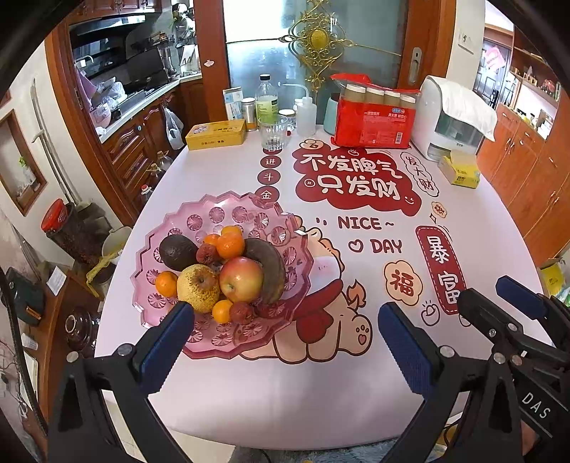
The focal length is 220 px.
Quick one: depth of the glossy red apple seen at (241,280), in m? 0.294 m
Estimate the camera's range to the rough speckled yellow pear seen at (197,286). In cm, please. 28.0 cm
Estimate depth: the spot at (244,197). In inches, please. 14.9 in
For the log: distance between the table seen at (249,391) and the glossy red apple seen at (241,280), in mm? 164 mm
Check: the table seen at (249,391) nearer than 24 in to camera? yes
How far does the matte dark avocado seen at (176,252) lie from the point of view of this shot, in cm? 30.9 cm
